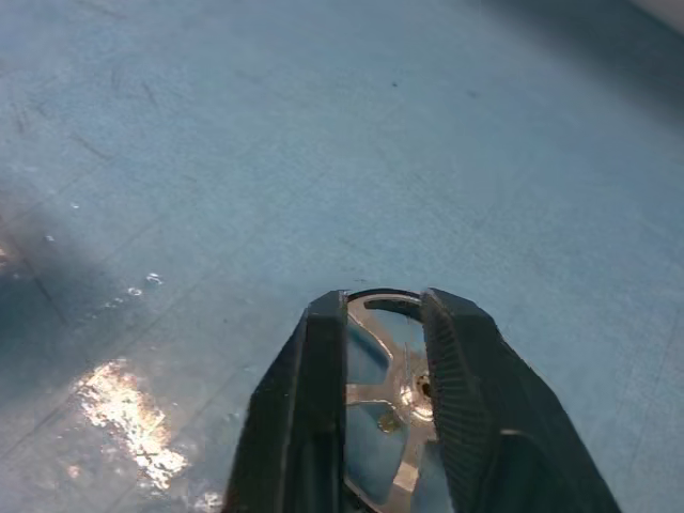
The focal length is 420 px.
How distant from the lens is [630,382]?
18.5 centimetres

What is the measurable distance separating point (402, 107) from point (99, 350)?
0.204 meters

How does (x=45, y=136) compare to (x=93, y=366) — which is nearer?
(x=93, y=366)

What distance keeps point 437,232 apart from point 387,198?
1.18 inches

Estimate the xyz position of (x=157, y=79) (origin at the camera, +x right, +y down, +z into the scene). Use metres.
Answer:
(-0.096, -0.095, 0.221)

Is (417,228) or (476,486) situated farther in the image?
(417,228)

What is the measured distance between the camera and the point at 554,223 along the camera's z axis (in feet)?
0.753

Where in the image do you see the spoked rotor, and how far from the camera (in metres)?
(388,399), 0.111 metres

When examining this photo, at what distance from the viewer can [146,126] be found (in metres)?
0.201

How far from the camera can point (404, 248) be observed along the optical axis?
196 millimetres

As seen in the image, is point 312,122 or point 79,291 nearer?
point 79,291

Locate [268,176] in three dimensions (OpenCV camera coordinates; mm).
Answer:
(-33, -38, 199)

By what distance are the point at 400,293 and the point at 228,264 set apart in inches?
2.69

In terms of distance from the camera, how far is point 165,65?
0.751 ft

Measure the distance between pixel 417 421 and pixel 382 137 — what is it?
6.58 inches

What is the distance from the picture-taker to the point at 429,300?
0.315 ft

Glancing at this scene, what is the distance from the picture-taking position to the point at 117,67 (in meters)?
0.221

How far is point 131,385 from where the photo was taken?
0.437 ft
